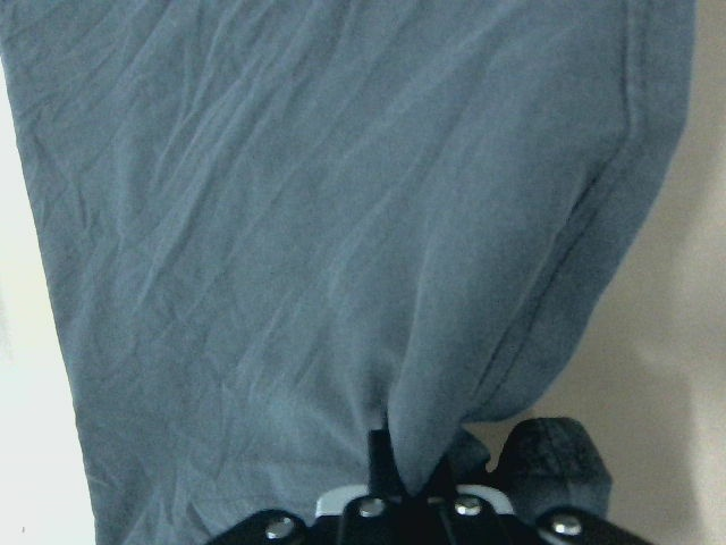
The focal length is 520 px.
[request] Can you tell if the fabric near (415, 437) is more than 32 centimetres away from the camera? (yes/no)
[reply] No.
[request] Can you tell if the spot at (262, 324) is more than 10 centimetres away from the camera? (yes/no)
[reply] Yes.
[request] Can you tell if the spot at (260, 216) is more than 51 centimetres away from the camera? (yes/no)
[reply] No.
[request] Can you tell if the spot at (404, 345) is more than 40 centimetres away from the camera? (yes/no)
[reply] No.
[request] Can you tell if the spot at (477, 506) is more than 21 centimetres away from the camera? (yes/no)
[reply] No.
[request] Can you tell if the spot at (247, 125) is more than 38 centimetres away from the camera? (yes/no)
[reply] No.
